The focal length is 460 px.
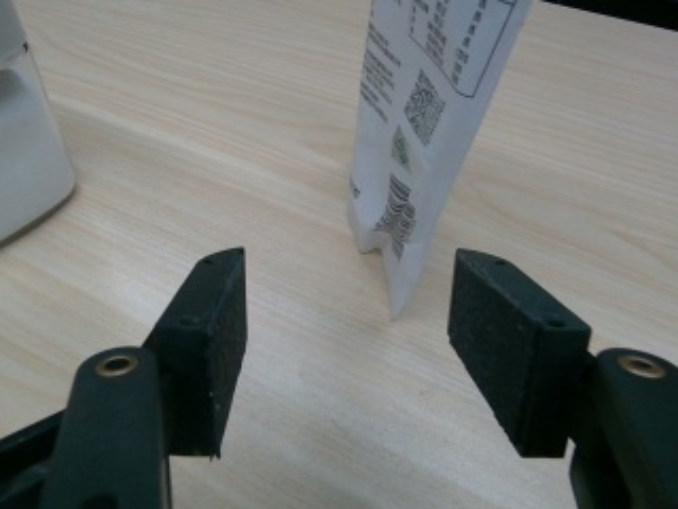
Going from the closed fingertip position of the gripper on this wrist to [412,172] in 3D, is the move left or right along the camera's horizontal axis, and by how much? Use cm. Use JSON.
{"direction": "right", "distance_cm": 2.1}

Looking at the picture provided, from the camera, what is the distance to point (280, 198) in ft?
0.716

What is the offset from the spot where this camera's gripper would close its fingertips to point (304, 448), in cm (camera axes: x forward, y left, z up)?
(2.9, 1.3, -5.3)

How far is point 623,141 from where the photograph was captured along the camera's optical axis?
0.958 feet

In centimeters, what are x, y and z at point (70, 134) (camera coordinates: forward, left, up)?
(23.4, 14.1, 6.3)

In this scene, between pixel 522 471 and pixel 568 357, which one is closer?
pixel 568 357

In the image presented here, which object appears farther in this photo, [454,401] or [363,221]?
[363,221]

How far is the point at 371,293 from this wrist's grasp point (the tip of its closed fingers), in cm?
7.5

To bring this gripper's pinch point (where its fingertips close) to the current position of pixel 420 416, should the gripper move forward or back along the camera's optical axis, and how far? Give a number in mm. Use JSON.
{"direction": "forward", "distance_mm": 40}

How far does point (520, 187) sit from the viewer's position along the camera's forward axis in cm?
24.6

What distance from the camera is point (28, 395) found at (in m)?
0.140

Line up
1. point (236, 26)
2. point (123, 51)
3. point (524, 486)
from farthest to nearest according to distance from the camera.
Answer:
point (236, 26) → point (123, 51) → point (524, 486)

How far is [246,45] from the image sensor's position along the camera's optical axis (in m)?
0.327

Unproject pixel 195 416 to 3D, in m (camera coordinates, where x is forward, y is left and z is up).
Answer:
(0.071, 0.022, -0.025)

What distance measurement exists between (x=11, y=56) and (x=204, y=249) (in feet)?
0.315

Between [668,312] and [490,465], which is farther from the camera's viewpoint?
[668,312]

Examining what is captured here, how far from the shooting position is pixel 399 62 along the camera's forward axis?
0.491ft

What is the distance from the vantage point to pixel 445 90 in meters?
0.124

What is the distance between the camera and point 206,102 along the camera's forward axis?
0.268 meters

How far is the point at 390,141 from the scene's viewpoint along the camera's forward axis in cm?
16.3

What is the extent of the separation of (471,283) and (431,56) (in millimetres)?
71

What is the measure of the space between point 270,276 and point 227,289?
103 mm

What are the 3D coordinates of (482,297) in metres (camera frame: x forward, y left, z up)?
(0.089, -0.027, -0.008)

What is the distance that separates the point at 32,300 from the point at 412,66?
157 mm

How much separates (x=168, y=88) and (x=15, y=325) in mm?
176

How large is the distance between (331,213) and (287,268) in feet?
0.132

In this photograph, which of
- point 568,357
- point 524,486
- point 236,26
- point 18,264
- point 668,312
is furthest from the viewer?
point 236,26
